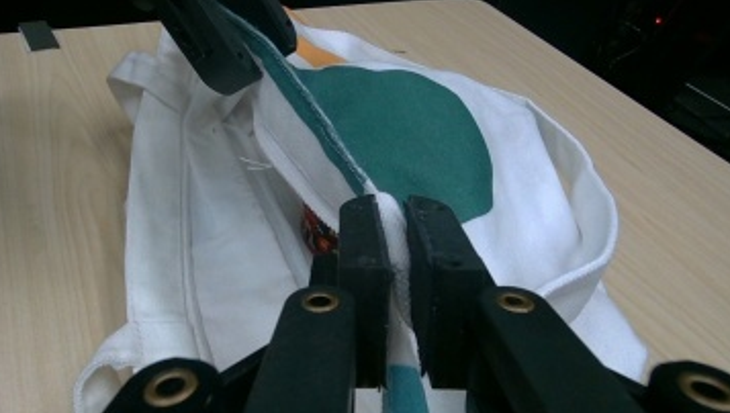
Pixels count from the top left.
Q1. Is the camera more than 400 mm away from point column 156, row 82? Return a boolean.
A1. false

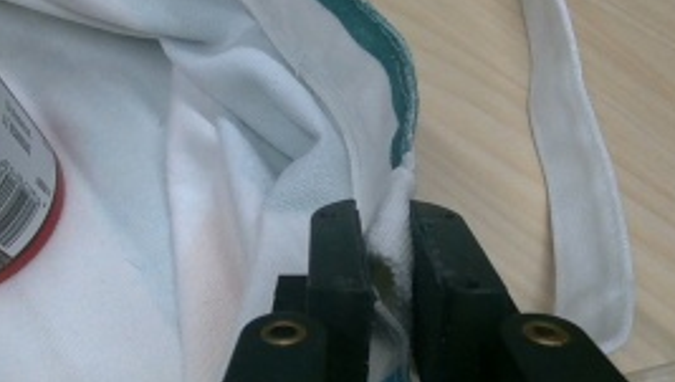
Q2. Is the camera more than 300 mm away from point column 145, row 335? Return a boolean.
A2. false

